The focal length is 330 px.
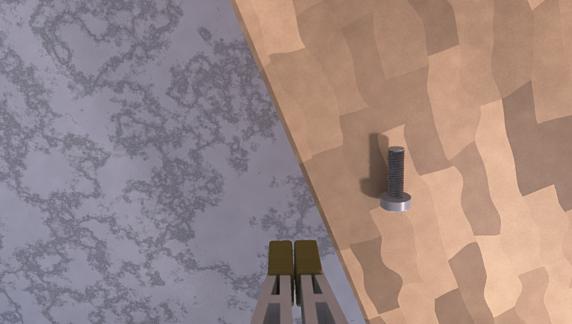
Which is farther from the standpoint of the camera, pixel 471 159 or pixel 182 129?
pixel 182 129

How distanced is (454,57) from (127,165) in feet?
2.615

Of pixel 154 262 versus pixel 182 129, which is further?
pixel 154 262

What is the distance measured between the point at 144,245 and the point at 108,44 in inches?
19.22

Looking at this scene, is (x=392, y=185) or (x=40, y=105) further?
(x=40, y=105)

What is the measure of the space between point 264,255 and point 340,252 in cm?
75.2

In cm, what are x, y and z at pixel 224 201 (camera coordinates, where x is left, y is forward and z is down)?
(15.1, 81.0, 9.8)

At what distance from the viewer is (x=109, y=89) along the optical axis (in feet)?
2.387

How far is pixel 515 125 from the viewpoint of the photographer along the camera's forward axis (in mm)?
122

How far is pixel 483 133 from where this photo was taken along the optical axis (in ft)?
0.405

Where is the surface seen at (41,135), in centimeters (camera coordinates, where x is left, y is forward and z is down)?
(56.6, 75.8, -6.2)

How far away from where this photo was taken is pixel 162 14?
683mm

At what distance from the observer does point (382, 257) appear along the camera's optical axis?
139 mm

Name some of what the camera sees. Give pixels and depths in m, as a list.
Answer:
- bolt [395,183]: 0.120 m

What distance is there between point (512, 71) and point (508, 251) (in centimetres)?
7.5

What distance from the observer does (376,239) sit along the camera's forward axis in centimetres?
13.7

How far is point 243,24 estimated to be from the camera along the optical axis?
11.2cm

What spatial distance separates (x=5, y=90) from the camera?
727 millimetres
